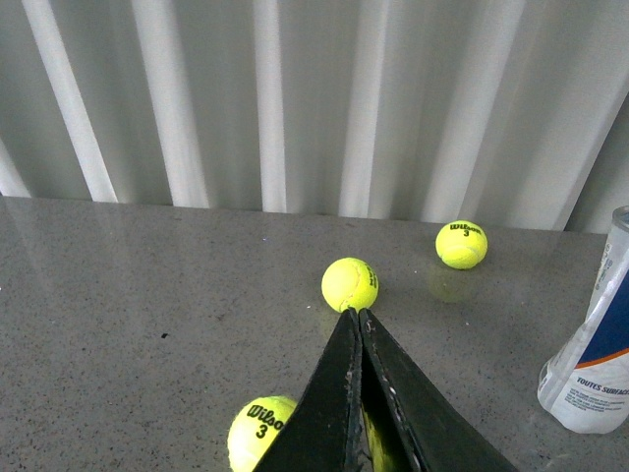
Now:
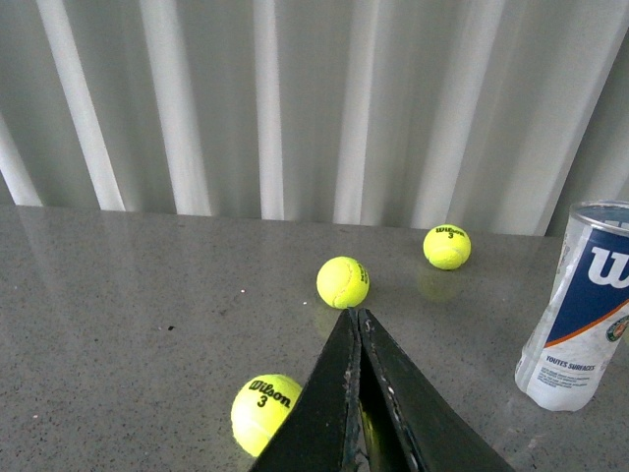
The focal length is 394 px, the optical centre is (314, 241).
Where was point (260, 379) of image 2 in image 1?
[260, 403]
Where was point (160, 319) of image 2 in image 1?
[153, 325]
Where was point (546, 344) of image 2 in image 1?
[578, 365]
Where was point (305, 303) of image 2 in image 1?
[309, 307]
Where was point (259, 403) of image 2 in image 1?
[259, 434]
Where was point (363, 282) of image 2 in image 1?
[372, 287]
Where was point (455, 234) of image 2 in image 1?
[471, 232]
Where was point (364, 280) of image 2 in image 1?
[373, 284]
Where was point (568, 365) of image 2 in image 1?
[602, 388]
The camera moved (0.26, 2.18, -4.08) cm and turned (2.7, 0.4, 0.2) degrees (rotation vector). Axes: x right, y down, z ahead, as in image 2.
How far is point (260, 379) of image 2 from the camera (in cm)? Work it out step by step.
Match in image 1: (260, 403)
Lens distortion: small
With the camera's turn undone = (260, 403) rotated by (-2.7, -0.4, -0.2) degrees = (257, 426)
Disparity in y = 426 - 379 = 47 px
Pixels from centre = 426 - 241 = 185 px
Depth = (focal length * move down - pixels from centre * move ahead) / disparity = (394 * 2.18 - 185 * (-4.08)) / 47 = (858.92 - (-754.8)) / 47 = 1613.72 / 47 = 34.3 cm
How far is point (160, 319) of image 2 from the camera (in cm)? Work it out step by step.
Match in image 1: (153, 325)
Lens distortion: small
With the camera's turn undone = (153, 325) rotated by (-2.7, -0.4, -0.2) degrees = (148, 345)
Disparity in y = 345 - 319 = 26 px
Pixels from centre = 345 - 241 = 104 px
Depth = (focal length * move down - pixels from centre * move ahead) / disparity = (394 * 2.18 - 104 * (-4.08)) / 26 = (858.92 - (-424.32)) / 26 = 1283.24 / 26 = 49.4 cm
